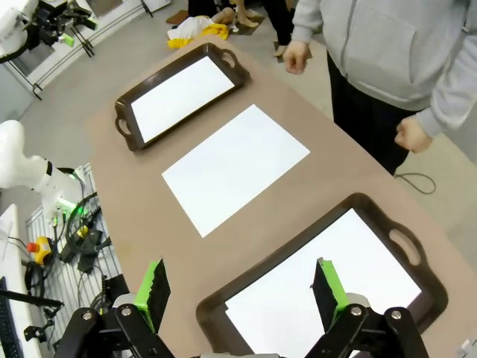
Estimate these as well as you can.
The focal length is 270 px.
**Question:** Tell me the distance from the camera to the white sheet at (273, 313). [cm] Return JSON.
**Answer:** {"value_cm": 43.9}

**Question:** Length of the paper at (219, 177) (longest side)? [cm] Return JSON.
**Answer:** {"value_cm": 29.2}

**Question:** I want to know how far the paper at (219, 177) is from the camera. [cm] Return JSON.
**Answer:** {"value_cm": 60.1}

